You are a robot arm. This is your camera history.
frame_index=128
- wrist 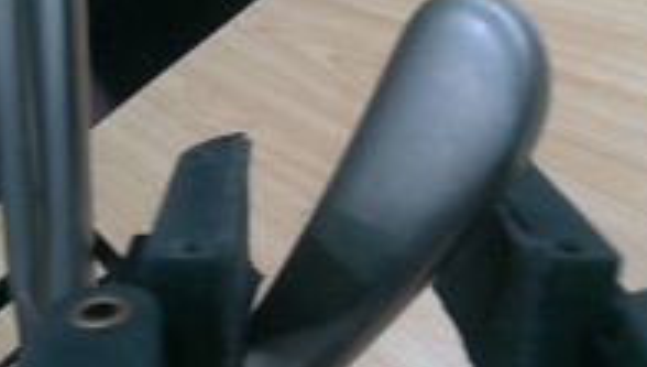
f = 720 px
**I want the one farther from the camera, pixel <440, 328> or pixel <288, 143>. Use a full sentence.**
Given pixel <440, 328> and pixel <288, 143>, the farther one from the lens is pixel <288, 143>.

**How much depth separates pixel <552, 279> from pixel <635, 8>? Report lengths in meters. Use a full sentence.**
The depth gap between pixel <552, 279> and the farther pixel <635, 8> is 0.276 m.

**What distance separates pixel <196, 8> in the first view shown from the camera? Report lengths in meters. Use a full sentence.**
From where the picture was taken, pixel <196, 8> in the first view shown is about 1.277 m away.

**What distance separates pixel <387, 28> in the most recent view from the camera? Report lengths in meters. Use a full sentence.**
In camera coordinates, pixel <387, 28> in the most recent view has a depth of 0.410 m.

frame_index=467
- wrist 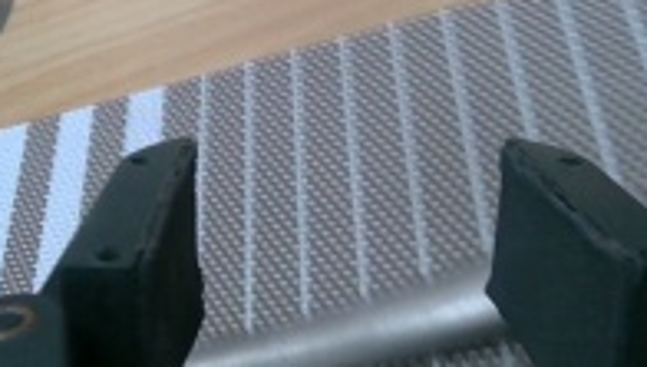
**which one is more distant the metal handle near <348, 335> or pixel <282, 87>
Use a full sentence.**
Of the two, the metal handle near <348, 335> and pixel <282, 87>, the farther is pixel <282, 87>.

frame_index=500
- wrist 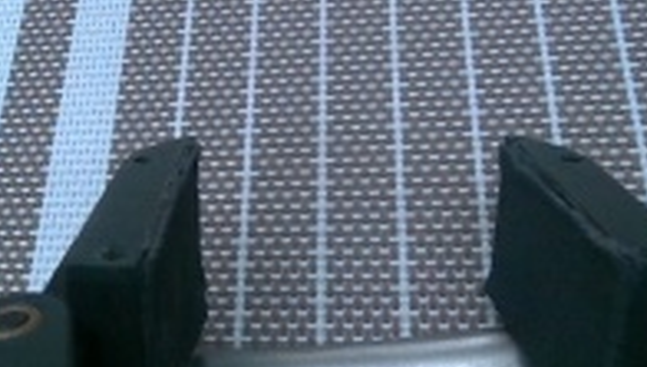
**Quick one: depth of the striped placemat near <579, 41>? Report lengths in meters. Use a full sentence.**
The striped placemat near <579, 41> lies at roughly 0.125 m from the camera.

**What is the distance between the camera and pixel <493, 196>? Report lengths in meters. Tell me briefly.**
Along the camera's viewing axis, pixel <493, 196> is 0.116 m out.

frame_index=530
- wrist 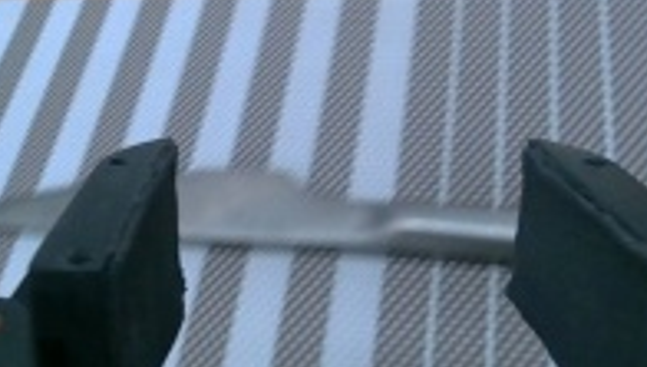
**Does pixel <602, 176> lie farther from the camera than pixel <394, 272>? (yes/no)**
No

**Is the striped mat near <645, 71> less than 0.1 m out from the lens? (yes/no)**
No

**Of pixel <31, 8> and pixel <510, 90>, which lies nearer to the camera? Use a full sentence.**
Comparing pixel <31, 8> and pixel <510, 90>, the smaller distance from the camera belongs to pixel <510, 90>.

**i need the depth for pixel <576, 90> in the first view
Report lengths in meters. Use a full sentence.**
The distance from the camera to pixel <576, 90> in the first view is 0.325 m.

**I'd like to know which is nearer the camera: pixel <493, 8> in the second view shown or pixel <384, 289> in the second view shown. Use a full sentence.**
The nearer to the camera, of pixel <493, 8> in the second view shown and pixel <384, 289> in the second view shown, is pixel <384, 289> in the second view shown.

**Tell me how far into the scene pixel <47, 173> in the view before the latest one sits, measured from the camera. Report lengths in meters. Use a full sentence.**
The range from the camera to pixel <47, 173> in the view before the latest one is 0.125 m.

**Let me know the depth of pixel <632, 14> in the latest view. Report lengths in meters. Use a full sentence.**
The camera is separated from pixel <632, 14> in the latest view by 0.193 m.

